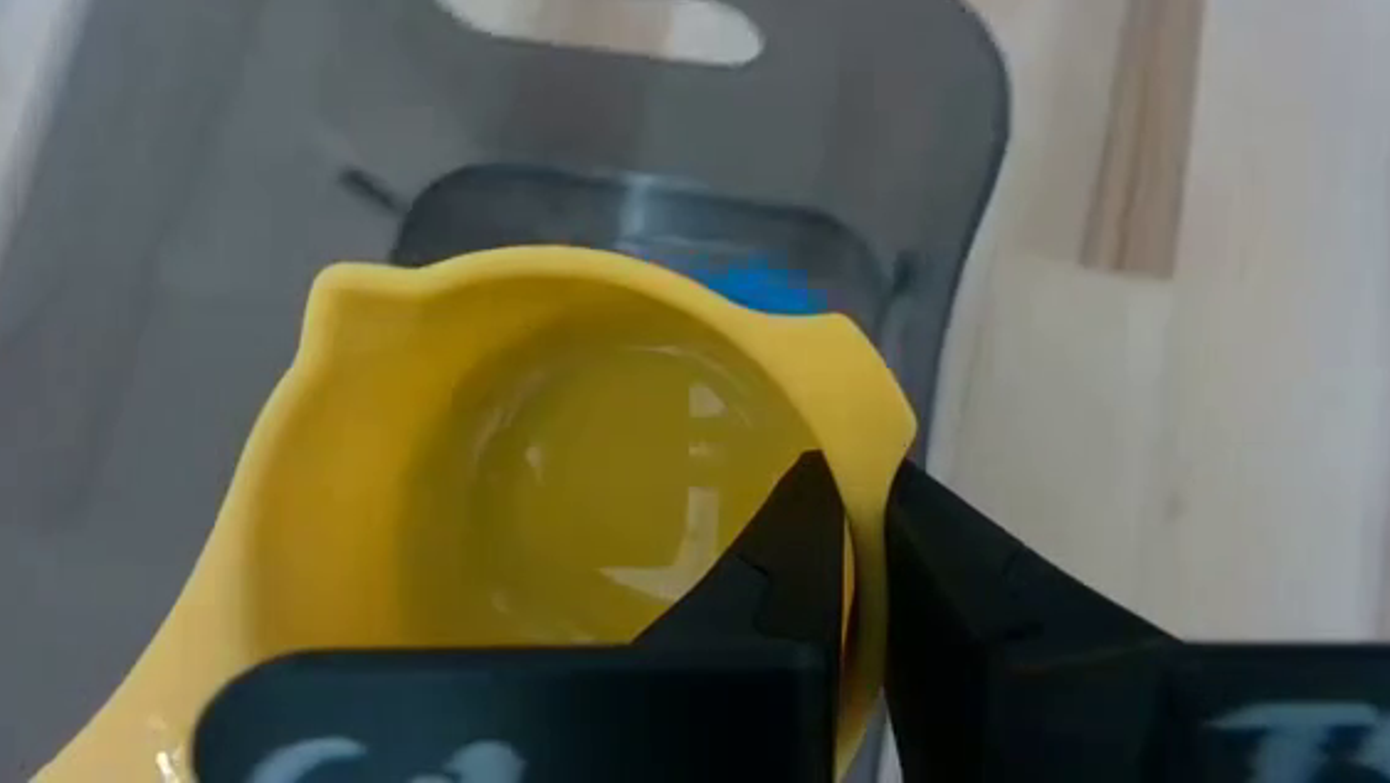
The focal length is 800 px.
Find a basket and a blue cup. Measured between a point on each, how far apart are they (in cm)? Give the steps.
Basket: pixel (272, 142), depth: about 20.0 cm
Blue cup: pixel (766, 287), depth: about 18.6 cm
Difference in the image plane: about 13.1 cm
Depth difference = 20.0 - 18.6 = 1.4 cm
Distance = sqrt(difference in the image plane^2 + depth difference^2) = sqrt(13.1^2 + 1.4^2) = 13.2 cm
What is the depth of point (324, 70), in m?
0.204
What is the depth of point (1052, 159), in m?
0.190
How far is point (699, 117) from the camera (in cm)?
19.6
